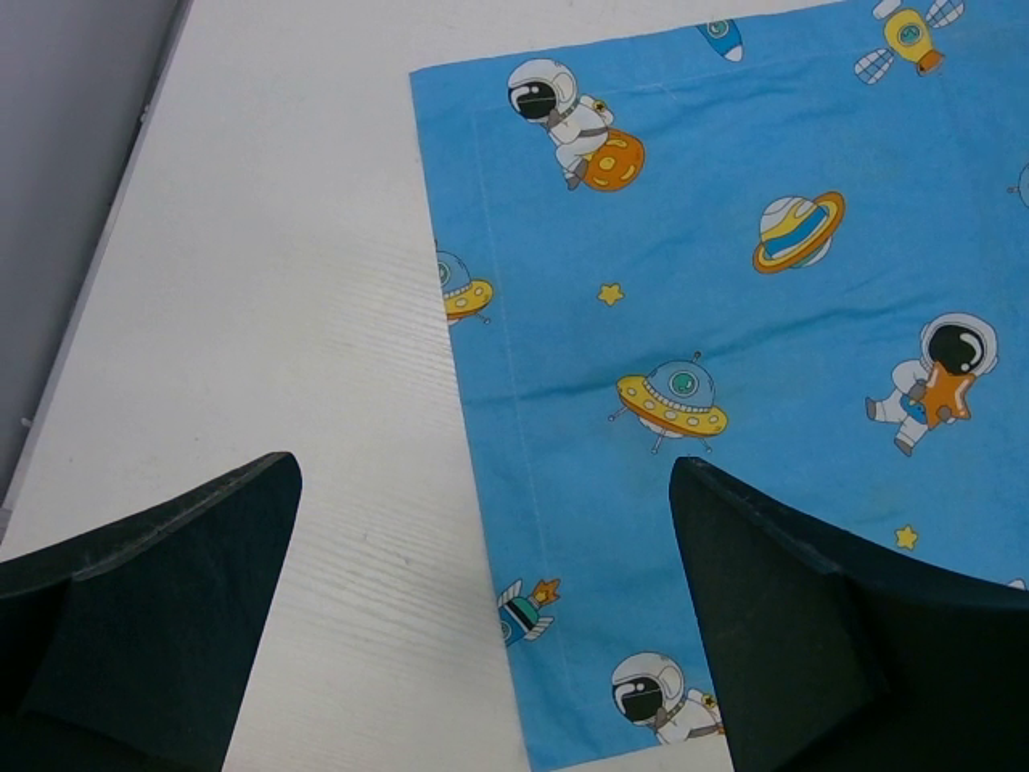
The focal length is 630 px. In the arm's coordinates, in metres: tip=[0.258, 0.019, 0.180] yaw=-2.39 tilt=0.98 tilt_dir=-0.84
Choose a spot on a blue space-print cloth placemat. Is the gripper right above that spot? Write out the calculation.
Blue space-print cloth placemat: pixel (772, 322)
Spot straight below the gripper: (488, 462)
Error right in the picture ≈ 0.144 m
Error up in the picture ≈ 0.071 m
Picture right, in the arm's axes = (cos(yaw), sin(yaw)) = (cos(-2.39), sin(-2.39)) = (-0.731, -0.683)
Picture up, in the arm's axes = (-sin(yaw), cos(yaw)) = (0.683, -0.731)
Move = error right × picture right + error up × picture up = 0.144 × (-0.731, -0.683) + 0.071 × (0.683, -0.731) = (-0.057, -0.150) m
Target = tip + move = (0.258, 0.019) + (-0.057, -0.150) = (0.201, -0.131) m
Length of the move = √((-0.057)² + (-0.150)²) = 0.160 m
Lined up (within 0.02 m)? 0.160 ≥ 0.02, so no
